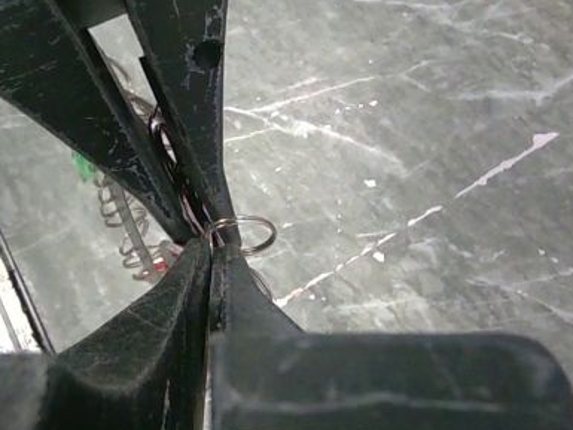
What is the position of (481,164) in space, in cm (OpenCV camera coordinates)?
(15.4, -4.1, 47.8)

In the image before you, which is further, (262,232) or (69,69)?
(262,232)

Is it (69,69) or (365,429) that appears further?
(69,69)

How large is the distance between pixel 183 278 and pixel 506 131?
1.400 feet

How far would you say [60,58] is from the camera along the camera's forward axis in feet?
0.337

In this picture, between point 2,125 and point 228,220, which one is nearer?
point 228,220

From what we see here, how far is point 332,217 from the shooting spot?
0.469 m

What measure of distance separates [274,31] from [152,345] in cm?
46.3

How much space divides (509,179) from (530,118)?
56mm

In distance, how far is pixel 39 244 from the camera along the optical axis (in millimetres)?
468

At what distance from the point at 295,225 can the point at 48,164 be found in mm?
217

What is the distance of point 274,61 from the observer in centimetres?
50.3

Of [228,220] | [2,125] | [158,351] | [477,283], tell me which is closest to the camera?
[158,351]

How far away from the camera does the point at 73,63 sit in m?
0.106

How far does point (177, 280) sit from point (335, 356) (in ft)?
0.247

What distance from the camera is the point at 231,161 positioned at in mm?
482

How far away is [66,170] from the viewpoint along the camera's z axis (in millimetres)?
483

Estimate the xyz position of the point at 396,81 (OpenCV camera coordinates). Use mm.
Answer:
(92, -113, 496)

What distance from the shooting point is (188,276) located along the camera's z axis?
4.61 inches

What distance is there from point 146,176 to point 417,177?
360 mm

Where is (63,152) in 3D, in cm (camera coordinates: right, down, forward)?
(-19.2, -5.4, 48.6)

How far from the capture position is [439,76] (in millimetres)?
496

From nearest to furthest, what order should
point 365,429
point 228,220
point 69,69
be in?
point 365,429 < point 69,69 < point 228,220
